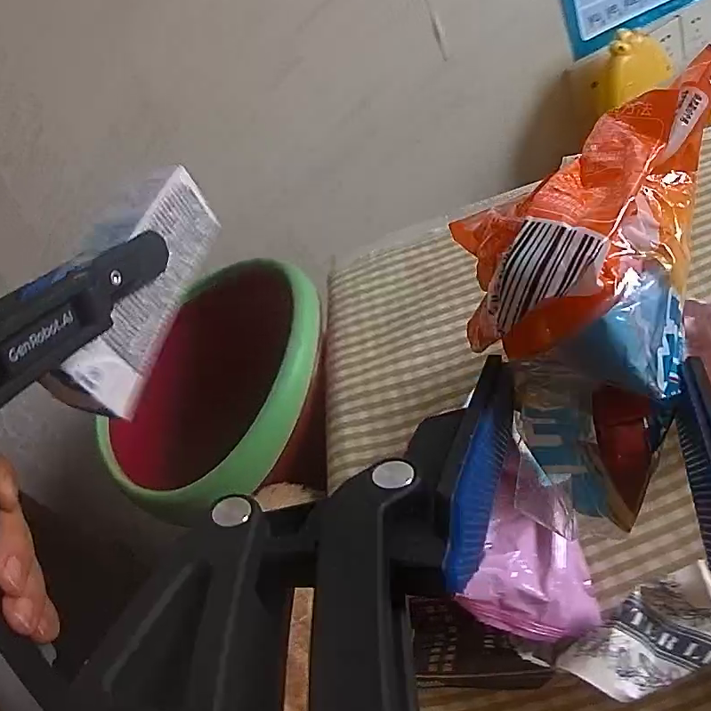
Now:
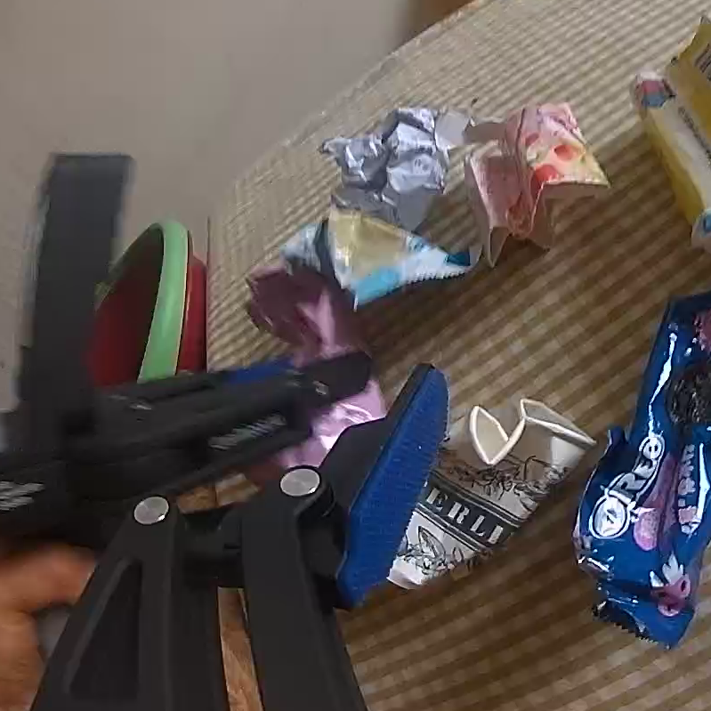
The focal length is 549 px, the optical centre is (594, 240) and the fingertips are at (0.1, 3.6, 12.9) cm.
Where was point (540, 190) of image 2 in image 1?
out of view
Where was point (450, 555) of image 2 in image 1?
[666, 675]
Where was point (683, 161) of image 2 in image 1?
out of view
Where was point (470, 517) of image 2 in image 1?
[680, 644]
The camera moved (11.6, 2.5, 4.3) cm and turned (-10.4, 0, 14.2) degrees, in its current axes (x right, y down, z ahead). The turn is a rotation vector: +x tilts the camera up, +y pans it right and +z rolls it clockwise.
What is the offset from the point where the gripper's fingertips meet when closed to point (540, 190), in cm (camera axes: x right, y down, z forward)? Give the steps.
Match in image 1: out of view, so can't triangulate
Depth ~ 22.7 cm
Right of the camera = (x - centre x) * depth / focal length = (540 - 594) * 22.7 / 549 = -2.2 cm
Down from the camera = (y - centre y) * depth / focal length = (190 - 240) * 22.7 / 549 = -2.1 cm
From the fingertips = (right, down, depth) - fingertips = (-2.2, -2.1, 22.7) - (0.1, 3.6, 12.9) = (-2.3, -5.7, 9.8) cm
Between the fingers? no
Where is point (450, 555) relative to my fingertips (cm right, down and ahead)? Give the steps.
Match in image 1: (666, 675)
Lens distortion: too large to triangulate
Depth ~ 16.2 cm
Right of the camera ~ -4.9 cm
Down from the camera ~ 10.9 cm
From the fingertips = (right, down, depth) - fingertips = (-4.9, 10.9, 16.2) - (0.1, 3.6, 12.9) = (-5.0, 7.3, 3.3) cm
Between the fingers? no
